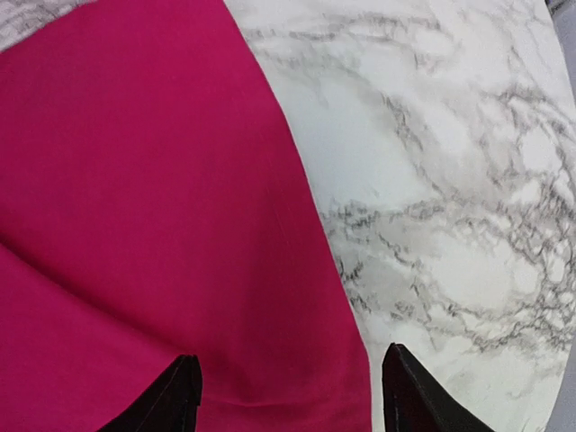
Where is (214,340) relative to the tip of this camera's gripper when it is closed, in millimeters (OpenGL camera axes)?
(-37, -17, -65)

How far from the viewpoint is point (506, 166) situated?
185 mm

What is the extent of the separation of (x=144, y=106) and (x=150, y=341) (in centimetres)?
13.7

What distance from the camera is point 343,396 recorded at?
0.160 m

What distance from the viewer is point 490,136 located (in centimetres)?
18.6

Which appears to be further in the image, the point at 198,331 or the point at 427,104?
the point at 427,104

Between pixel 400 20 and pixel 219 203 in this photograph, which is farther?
pixel 400 20

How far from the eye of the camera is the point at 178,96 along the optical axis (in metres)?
0.169

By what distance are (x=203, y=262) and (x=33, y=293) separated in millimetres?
120

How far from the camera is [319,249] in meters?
0.168

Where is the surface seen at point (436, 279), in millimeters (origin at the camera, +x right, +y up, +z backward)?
(97, -40, -173)

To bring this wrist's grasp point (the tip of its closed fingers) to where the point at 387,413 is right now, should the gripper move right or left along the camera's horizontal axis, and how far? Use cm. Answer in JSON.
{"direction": "right", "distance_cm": 3.5}

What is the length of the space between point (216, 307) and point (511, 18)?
0.360 metres

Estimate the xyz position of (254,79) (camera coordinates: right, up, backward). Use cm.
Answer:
(-1.6, 8.0, -17.3)

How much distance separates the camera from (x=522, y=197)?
0.184 m

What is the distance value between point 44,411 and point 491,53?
0.443 meters

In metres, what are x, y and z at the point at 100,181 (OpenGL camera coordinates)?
(-0.106, 0.019, -0.161)

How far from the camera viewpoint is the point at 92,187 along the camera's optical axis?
160 mm

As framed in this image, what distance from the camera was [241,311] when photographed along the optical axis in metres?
0.161

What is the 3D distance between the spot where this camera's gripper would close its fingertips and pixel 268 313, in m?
0.069

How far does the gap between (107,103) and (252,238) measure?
125 millimetres

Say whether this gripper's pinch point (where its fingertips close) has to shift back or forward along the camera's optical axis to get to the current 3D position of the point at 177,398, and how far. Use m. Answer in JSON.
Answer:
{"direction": "back", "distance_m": 0.020}

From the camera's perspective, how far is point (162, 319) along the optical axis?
15.7 centimetres

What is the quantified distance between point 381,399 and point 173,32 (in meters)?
0.270

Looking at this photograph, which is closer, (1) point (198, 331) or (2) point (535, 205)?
(1) point (198, 331)
